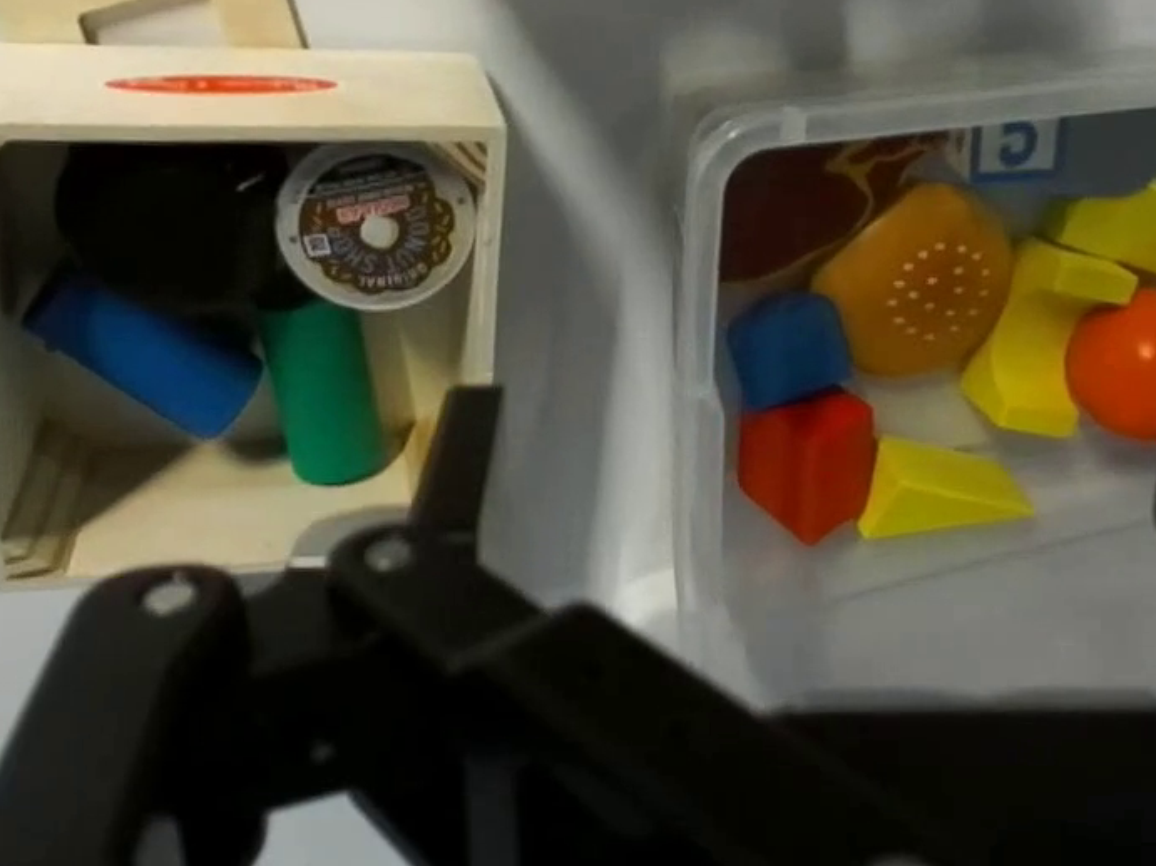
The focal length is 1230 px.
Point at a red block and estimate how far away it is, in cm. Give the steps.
Location: (802, 440)
Edges: (807, 400), (807, 544)
Span in pixels = 544 - 400 = 144 px
Real span ≈ 4.7 cm
Distance = focal length * real span / span in pixels = 1230 * 4.7 / 144 = 40.1 cm
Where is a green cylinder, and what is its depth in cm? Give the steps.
Location: (312, 335)
Edges: (277, 402), (372, 383)
Span in pixels = sqrt((372 - 277)^2 + (402 - 383)^2) = 97 px
Real span ≈ 2.8 cm
Distance = focal length * real span / span in pixels = 1230 * 2.8 / 97 = 35.5 cm
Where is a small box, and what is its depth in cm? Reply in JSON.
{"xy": [111, 494], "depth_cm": 36.1}
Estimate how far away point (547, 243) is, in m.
0.386
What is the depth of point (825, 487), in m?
0.397
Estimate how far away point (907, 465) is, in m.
0.415
